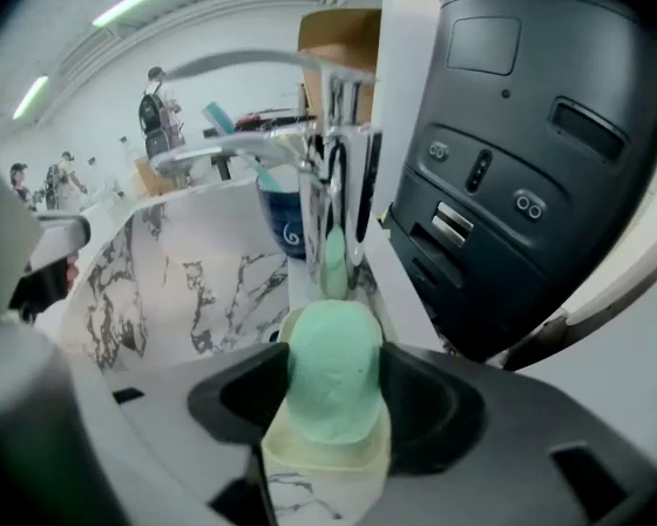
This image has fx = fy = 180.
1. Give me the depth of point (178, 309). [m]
Roughly 0.292 m from the viewpoint.
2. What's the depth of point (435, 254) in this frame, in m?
Close to 0.451 m.
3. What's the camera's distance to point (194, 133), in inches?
That's 84.4 in.
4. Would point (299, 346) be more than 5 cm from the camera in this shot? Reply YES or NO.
YES
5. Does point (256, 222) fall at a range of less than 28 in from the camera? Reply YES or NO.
YES
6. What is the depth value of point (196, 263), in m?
Point (196, 263) sits about 0.363 m away.
